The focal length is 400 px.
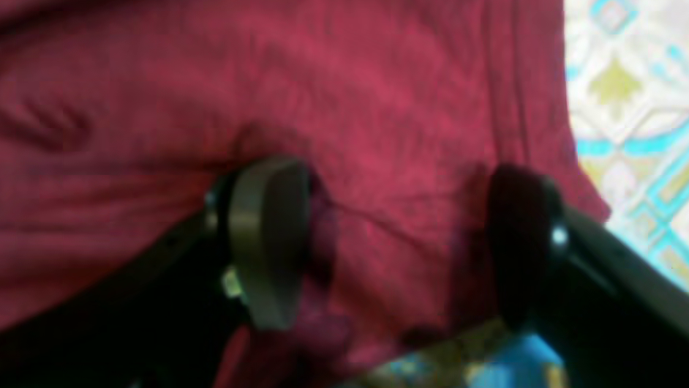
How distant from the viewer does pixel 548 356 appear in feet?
0.363

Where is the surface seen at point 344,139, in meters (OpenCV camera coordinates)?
(0.000, -0.016, 0.120)

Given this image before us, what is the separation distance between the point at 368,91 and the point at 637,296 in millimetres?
86

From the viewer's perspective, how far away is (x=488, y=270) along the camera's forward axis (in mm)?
114

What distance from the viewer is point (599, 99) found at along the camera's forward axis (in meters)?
0.114

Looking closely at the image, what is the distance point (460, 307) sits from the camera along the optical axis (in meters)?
0.114

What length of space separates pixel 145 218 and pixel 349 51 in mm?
74

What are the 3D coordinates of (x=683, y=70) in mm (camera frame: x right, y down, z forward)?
(103, -38, 111)

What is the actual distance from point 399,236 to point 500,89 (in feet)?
0.174

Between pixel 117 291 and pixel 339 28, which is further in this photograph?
pixel 339 28

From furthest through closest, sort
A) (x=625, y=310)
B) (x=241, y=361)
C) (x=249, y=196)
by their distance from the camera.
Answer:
(x=241, y=361)
(x=249, y=196)
(x=625, y=310)

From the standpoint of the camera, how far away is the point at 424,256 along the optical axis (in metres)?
0.115

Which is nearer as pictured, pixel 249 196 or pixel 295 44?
pixel 249 196

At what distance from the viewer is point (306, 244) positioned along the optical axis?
11.6cm

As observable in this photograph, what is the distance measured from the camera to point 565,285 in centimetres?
7.2

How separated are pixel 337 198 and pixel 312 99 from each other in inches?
1.17

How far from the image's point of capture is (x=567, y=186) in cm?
11.2

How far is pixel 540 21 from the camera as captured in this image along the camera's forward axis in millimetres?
116

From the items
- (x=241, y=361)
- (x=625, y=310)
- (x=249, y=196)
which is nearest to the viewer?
(x=625, y=310)

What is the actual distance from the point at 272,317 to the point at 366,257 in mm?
36

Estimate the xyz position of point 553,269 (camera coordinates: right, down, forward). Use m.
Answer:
(0.040, 0.015, 0.073)

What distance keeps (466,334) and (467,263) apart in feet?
0.070
